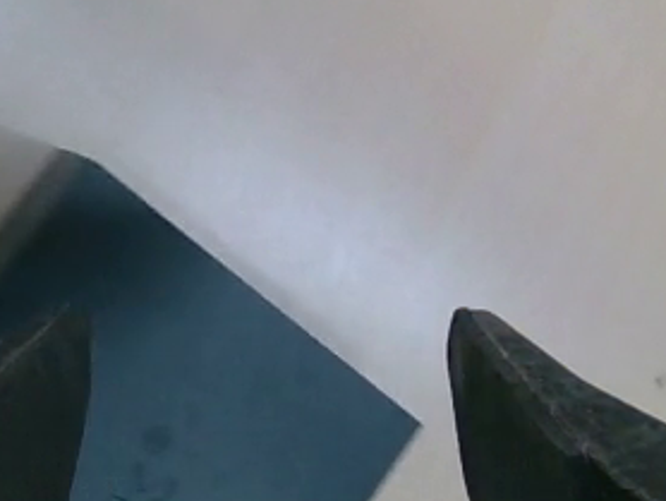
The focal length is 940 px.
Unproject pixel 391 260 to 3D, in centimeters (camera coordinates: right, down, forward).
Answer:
(1.4, 0.2, 23.4)

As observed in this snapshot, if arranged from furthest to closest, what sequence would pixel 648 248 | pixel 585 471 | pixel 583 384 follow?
pixel 648 248
pixel 583 384
pixel 585 471

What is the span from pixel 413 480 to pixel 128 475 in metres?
0.094

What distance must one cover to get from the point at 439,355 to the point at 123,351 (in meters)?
0.098

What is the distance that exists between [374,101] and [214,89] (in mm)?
41

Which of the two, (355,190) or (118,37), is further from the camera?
(355,190)

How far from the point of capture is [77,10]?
0.187 m

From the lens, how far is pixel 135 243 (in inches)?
6.81

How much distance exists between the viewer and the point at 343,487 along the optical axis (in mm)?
204

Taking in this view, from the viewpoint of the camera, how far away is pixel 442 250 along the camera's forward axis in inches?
9.48

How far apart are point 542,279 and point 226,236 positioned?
95 millimetres

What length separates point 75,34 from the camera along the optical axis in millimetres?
188

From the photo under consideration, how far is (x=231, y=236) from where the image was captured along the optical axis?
0.694 feet

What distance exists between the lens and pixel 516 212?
9.87 inches

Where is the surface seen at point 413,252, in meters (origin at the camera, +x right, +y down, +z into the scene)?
(0.020, 0.001, 0.237)

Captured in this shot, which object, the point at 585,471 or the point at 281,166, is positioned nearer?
the point at 585,471

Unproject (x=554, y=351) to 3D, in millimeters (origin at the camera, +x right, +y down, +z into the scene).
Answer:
(62, 28, 266)

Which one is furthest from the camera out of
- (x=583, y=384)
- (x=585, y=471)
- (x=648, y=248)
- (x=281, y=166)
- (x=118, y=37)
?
(x=648, y=248)

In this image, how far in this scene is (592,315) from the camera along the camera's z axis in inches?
10.63

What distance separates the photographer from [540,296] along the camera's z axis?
0.851ft

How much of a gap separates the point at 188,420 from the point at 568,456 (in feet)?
0.358

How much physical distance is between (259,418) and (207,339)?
0.070 feet

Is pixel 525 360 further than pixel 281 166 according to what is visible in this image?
No
